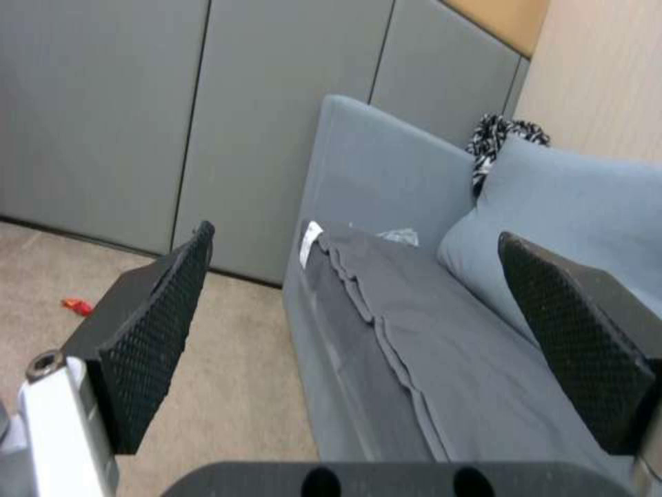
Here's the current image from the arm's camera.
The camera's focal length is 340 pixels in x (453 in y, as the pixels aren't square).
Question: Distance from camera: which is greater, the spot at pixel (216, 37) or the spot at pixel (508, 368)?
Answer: The spot at pixel (216, 37).

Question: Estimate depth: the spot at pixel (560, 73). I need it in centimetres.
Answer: About 113.6 cm.

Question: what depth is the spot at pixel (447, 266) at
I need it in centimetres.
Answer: About 95.8 cm.

